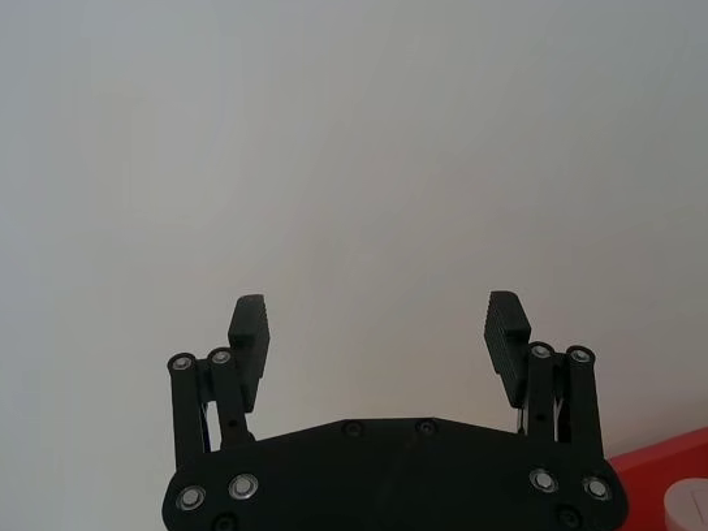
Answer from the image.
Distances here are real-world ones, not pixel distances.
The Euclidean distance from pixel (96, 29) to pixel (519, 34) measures 11.8 inches.
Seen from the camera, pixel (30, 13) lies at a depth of 13.7 inches.
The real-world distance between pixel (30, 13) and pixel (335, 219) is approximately 9.9 inches.
